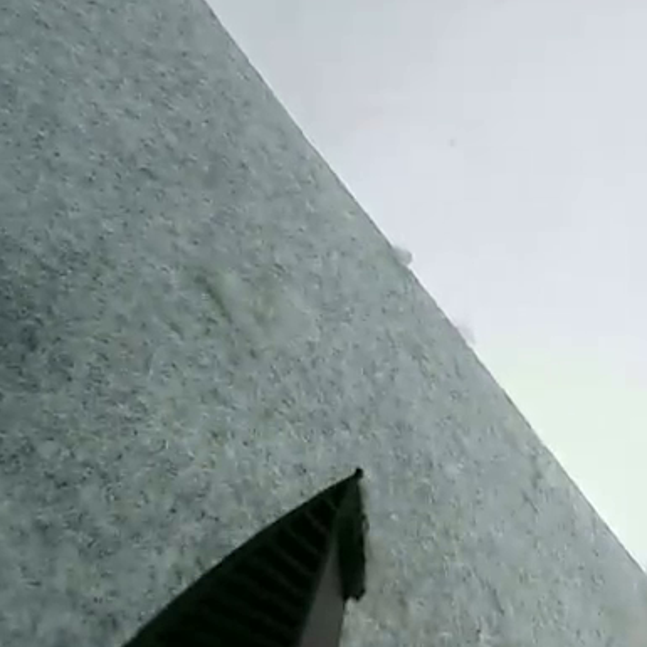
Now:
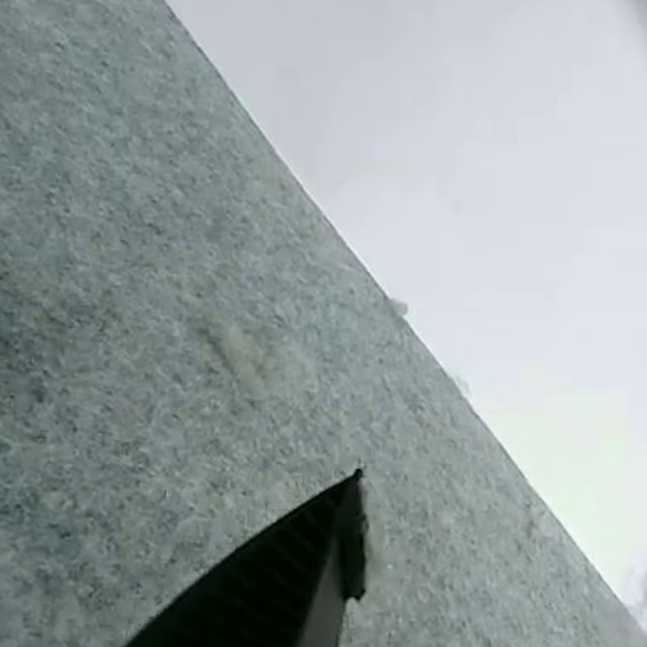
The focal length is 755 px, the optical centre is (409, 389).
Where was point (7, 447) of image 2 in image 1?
[0, 397]
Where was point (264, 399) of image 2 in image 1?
[264, 348]
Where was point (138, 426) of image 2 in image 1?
[135, 375]
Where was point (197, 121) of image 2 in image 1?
[191, 63]
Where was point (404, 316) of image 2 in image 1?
[408, 265]
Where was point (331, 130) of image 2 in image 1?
[330, 71]
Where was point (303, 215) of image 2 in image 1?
[302, 161]
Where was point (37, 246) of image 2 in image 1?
[26, 191]
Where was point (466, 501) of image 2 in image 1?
[471, 452]
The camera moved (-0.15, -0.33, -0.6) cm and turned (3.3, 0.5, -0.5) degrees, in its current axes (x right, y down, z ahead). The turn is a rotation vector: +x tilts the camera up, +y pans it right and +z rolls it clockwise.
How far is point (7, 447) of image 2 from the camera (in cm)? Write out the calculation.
Match in image 1: (0, 397)
Lens distortion: small
With the camera's turn undone = (0, 397) rotated by (-3.3, -0.5, 0.5) degrees = (-10, 437)
Disparity in x = -10 - 7 = -17 px
Pixels from centre = -10 - 409 = -419 px
Depth = (focal length × move right - pixels from centre × move ahead) / disparity = (755 × (-0.15) - (-419) × (-0.6)) / (-17) = (-113.25 - 251.4) / (-17) = -364.65 / (-17) = 21.4 cm
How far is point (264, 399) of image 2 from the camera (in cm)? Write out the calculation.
Match in image 1: (264, 348)
Lens distortion: small
With the camera's turn undone = (264, 348) rotated by (-3.3, -0.5, 0.5) degrees = (258, 390)
Disparity in y = 390 - 399 = -9 px, too small to triangulate
Depth by eye ≈ 32.7 cm
